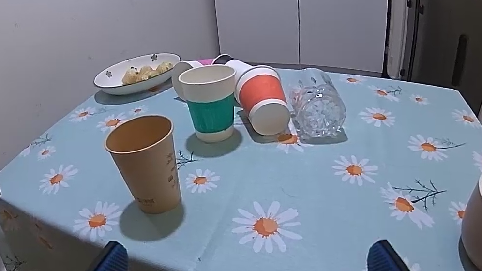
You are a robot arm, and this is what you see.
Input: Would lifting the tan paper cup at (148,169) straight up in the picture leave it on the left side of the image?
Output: yes
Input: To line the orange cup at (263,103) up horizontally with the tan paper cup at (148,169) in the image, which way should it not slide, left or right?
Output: right
